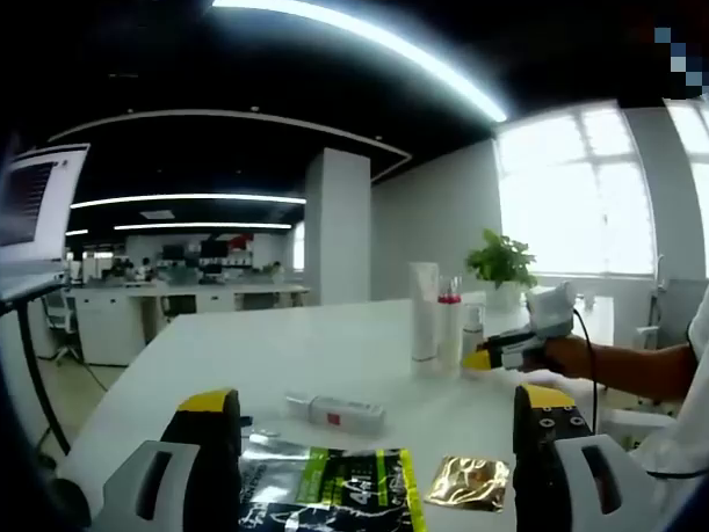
* **the surface at [320, 254] depth estimate:** 296.8 centimeters.
* **nearest pick (the white table at [222, 357], the gold foil packet at [469, 480]):** The gold foil packet.
* **the tall white tube at [425, 315] depth from viewpoint:** 36.4 centimeters.
* **more distant: the small white tube at [337, 413] or the potted plant at [501, 266]:** The potted plant.
* **farther from camera (the small pump bottle at [472, 330] vs the surface at [208, 230]):** The surface at [208, 230].
* **direct distance the surface at [414, 245]–the white table at [222, 357]:** 316.9 centimeters.
